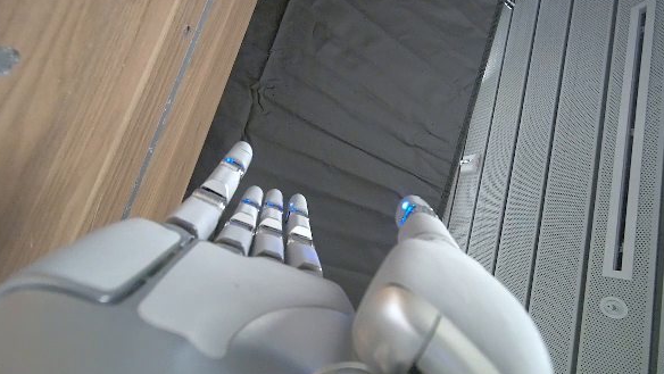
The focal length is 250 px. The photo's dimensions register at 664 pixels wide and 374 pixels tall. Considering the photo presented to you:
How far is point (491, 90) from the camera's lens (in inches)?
77.91

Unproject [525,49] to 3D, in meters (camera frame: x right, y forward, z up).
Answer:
(1.305, 1.826, 0.858)

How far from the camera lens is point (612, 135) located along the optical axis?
48.07 inches

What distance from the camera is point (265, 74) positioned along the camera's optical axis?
729mm

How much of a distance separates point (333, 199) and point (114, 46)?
664 millimetres

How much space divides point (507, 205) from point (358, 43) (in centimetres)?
130.6

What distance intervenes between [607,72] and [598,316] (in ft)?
3.473

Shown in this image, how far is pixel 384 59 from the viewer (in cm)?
90.3

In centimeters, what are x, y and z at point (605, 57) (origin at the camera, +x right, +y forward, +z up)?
(134.9, 136.0, 59.0)

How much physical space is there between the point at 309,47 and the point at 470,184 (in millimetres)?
1561

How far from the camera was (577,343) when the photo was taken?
1084mm

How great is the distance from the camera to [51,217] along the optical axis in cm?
18.0

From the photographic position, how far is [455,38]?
100.8 cm

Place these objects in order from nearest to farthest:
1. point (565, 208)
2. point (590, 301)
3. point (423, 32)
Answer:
point (423, 32) < point (590, 301) < point (565, 208)

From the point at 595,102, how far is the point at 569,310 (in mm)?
932

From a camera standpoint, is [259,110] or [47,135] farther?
[259,110]

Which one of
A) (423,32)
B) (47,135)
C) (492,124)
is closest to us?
(47,135)

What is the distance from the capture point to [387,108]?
90.7 centimetres

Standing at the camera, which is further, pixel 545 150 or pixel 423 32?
pixel 545 150

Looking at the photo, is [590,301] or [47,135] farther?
[590,301]

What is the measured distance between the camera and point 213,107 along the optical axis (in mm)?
548

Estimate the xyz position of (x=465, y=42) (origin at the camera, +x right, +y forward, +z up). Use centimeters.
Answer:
(51.0, 102.3, 51.2)

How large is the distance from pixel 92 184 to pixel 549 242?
1.698 metres
